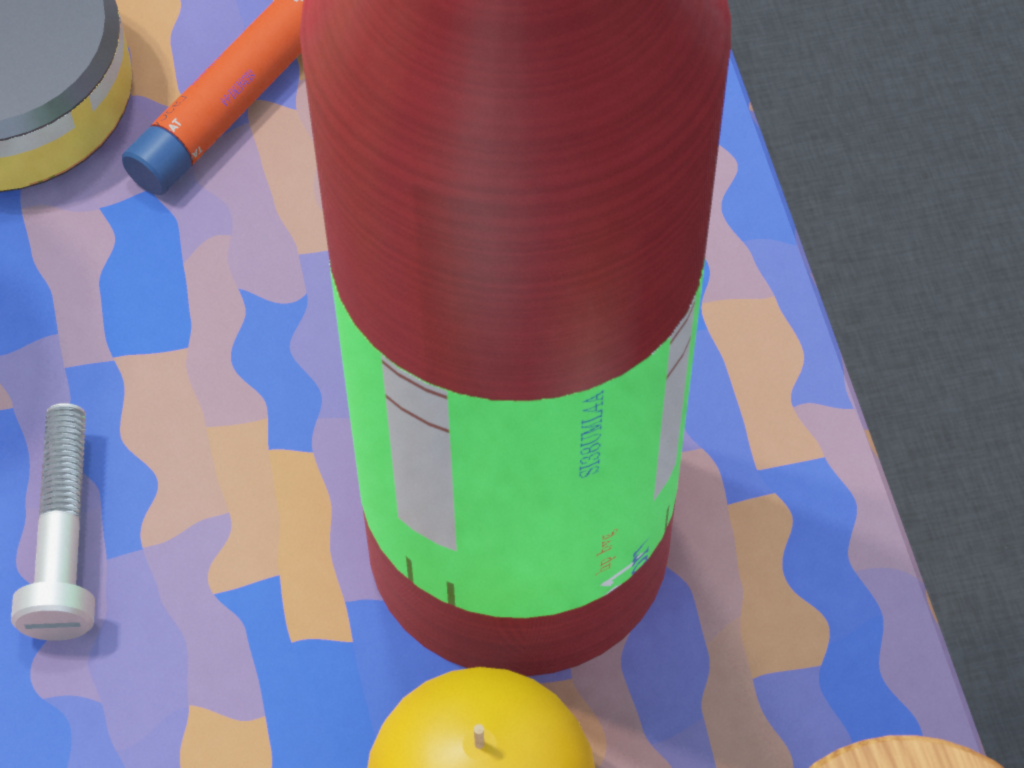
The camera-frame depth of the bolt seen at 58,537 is 64 cm.
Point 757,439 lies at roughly 68 cm from the camera.
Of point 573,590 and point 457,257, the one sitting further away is point 573,590.
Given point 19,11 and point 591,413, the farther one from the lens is point 19,11.
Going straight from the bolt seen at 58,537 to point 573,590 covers 15 cm.
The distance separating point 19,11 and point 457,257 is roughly 31 cm.
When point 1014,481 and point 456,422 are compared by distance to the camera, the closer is point 456,422.
